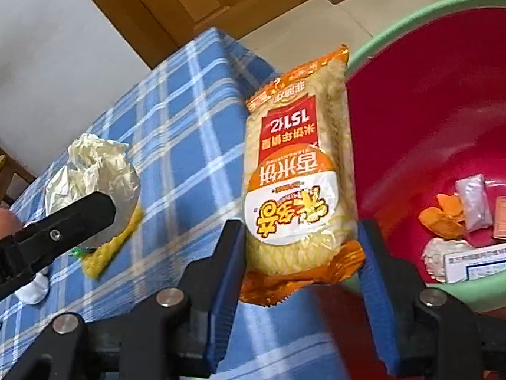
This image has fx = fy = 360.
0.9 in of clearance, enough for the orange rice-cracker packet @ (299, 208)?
no
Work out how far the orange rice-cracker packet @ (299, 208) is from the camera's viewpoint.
around 11.4 cm
